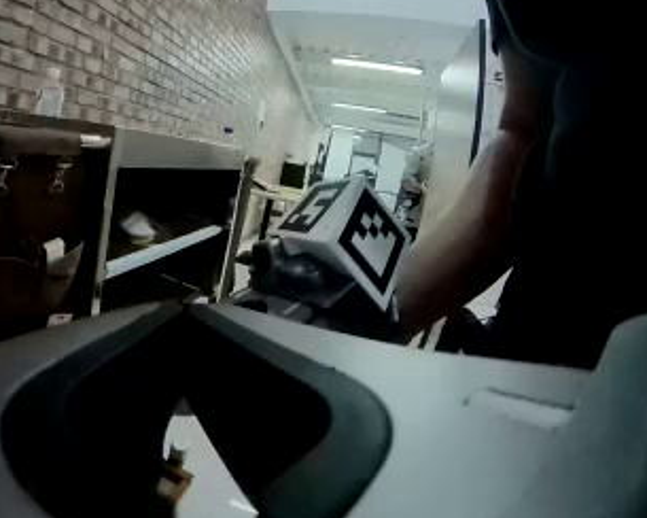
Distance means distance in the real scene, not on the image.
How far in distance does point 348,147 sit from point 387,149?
0.684m

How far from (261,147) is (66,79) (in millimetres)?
3047

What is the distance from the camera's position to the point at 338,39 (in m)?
3.136

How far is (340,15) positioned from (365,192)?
10.431 ft

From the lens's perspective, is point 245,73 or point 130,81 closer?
point 130,81

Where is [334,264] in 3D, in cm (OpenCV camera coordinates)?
(0.6, 0.3, 21.1)

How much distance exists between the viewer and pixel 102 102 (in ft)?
2.832

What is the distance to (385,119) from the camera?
558.9 centimetres

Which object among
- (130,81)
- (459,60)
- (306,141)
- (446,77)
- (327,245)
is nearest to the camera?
(327,245)

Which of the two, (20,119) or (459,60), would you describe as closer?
(20,119)

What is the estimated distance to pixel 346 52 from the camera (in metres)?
3.512

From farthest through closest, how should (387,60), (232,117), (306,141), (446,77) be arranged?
1. (306,141)
2. (387,60)
3. (232,117)
4. (446,77)

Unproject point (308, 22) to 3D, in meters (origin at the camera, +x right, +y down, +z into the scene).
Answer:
(0.033, -2.307, 2.737)

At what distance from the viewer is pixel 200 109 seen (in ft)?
5.630

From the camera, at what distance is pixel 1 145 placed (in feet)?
0.793

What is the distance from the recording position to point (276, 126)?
415.4 centimetres

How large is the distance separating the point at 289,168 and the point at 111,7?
448.3 cm

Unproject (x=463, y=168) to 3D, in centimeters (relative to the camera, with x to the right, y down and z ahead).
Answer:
(64.3, -36.2, 148.6)

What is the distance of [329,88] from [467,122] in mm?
4249

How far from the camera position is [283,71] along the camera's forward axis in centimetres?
380.2

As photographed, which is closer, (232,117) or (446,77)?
(446,77)

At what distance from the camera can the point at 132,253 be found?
2.250 feet

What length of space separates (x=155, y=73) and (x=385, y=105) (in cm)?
489.6
